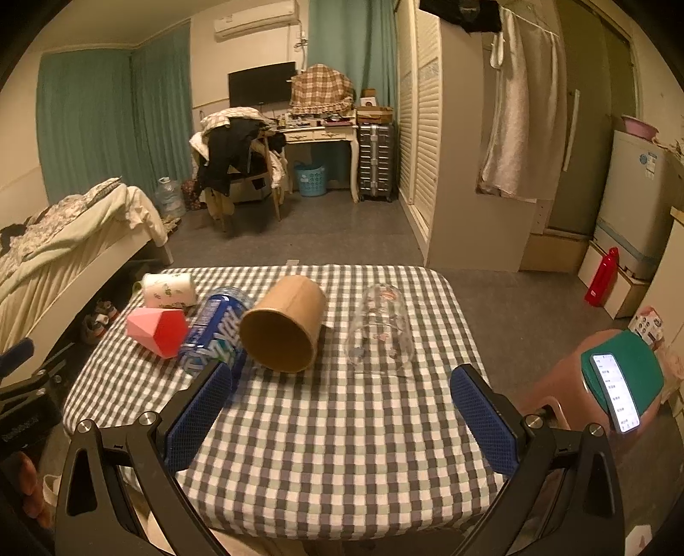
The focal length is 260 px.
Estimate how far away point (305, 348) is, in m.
0.298
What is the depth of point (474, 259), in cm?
135.4
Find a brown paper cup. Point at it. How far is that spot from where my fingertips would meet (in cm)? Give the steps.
Where the fingertips would meet: pixel (344, 359), depth ≈ 12.9 cm
Brown paper cup: pixel (278, 332), depth ≈ 31.5 cm
Ahead = object depth - fingertip depth = 31.5 - 12.9 = 18.6 cm
Right of the fingertips ≈ -8.0 cm
Down from the fingertips ≈ 2.0 cm
Distance = sqrt(ahead^2 + right^2 + down^2) = sqrt(18.6^2 + (-8.0)^2 + 2.0^2) = 20.3 cm
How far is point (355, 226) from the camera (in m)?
1.933
